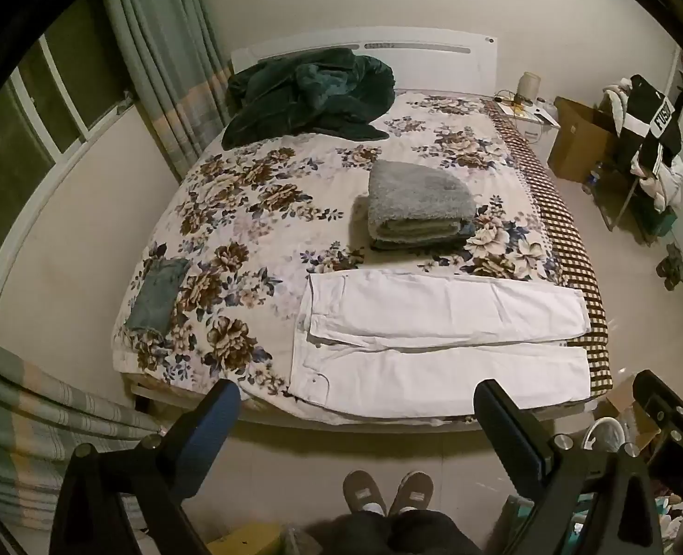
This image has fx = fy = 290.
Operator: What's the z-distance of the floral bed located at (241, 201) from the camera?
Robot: About 41.7 inches
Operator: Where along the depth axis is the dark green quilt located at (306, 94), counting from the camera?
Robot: About 46.0 inches
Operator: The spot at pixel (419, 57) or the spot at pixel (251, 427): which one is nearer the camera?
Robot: The spot at pixel (251, 427)
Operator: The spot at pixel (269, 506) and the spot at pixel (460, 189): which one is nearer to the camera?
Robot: The spot at pixel (460, 189)
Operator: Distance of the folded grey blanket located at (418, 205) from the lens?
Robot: About 27.2 inches
